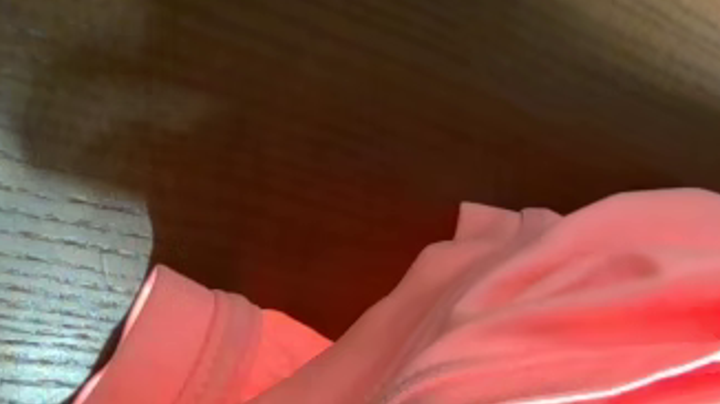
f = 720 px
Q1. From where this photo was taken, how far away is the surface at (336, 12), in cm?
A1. 13.6 centimeters.

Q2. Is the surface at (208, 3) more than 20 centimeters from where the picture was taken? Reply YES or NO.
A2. NO.

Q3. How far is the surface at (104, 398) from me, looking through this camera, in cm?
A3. 14.8 centimeters.

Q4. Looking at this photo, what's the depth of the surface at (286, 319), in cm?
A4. 16.2 centimeters.

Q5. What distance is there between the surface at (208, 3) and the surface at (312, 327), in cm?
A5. 7.9 centimeters.

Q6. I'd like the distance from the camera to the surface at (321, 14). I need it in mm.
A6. 135 millimeters.

